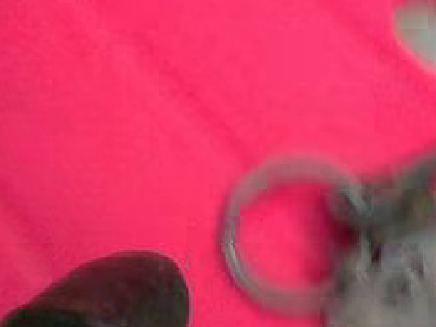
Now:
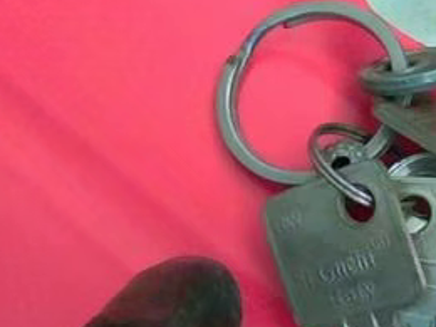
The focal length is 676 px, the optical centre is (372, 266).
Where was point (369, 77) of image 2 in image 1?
moved
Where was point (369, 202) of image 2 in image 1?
moved
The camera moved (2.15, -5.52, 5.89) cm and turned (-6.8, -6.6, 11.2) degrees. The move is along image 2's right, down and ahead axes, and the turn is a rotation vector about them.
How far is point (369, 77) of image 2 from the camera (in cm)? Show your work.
In image 1: it moved, so can't triangulate
Depth ≈ 11.2 cm
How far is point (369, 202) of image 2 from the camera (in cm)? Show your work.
In image 1: it moved, so can't triangulate
Depth ≈ 10.3 cm
